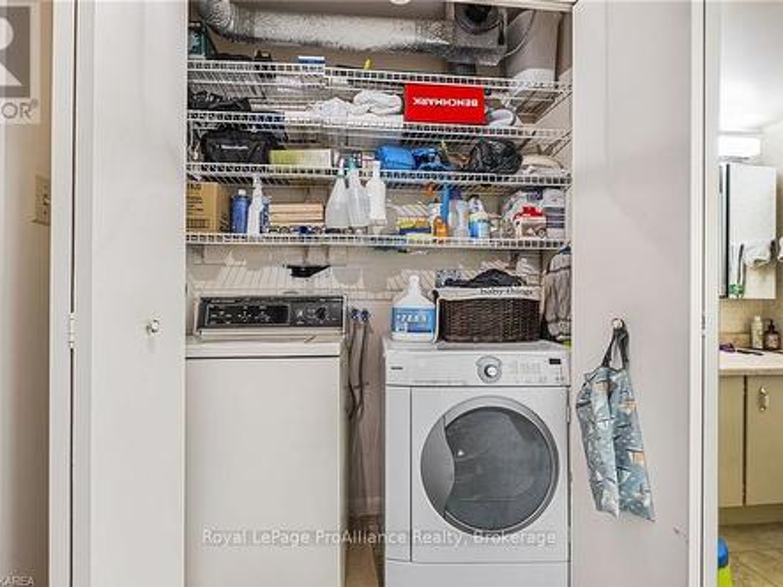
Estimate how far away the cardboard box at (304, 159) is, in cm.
207.2
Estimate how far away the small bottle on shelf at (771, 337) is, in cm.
131.8
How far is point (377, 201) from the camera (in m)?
2.087
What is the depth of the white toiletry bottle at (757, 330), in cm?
128.2
